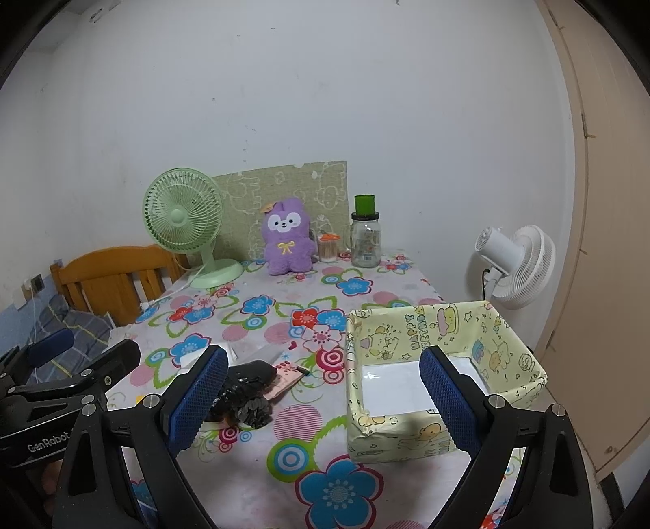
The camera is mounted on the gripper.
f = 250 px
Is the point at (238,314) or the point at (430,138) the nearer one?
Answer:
the point at (238,314)
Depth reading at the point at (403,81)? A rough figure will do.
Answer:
57 centimetres
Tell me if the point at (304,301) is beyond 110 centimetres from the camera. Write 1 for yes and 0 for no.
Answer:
0
